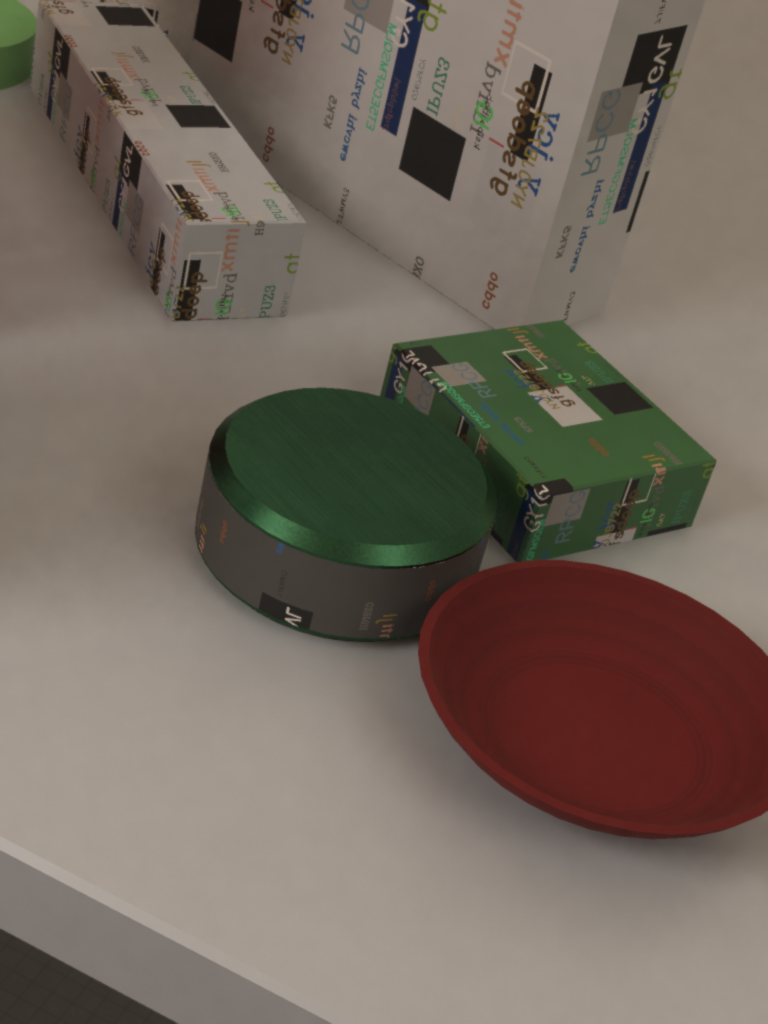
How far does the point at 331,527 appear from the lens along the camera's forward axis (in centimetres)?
49.8

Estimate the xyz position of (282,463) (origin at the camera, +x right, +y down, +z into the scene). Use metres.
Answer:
(-0.029, -0.014, 0.518)

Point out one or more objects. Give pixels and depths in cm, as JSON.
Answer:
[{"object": "box", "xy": [555, 437], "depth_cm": 57.3}, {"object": "bowl", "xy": [602, 697], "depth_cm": 51.3}]

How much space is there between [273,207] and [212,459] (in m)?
0.148

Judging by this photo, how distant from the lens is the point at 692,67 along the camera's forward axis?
94.8 cm

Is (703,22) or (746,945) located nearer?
(746,945)

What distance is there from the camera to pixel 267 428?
530 mm

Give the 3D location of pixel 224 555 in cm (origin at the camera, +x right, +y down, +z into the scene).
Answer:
(-4.5, 1.2, 51.3)

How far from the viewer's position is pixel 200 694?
48.5 cm

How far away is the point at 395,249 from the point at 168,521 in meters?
0.201

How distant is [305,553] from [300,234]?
0.176 m

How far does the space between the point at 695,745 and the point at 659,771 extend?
0.057ft

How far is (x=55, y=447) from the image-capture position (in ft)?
1.840

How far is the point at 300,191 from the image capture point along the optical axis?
2.391ft

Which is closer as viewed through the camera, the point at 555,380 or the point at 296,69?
the point at 555,380

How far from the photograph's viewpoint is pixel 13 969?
5.128 ft

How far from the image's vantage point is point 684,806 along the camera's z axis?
0.482 meters

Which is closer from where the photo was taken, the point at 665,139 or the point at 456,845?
the point at 456,845
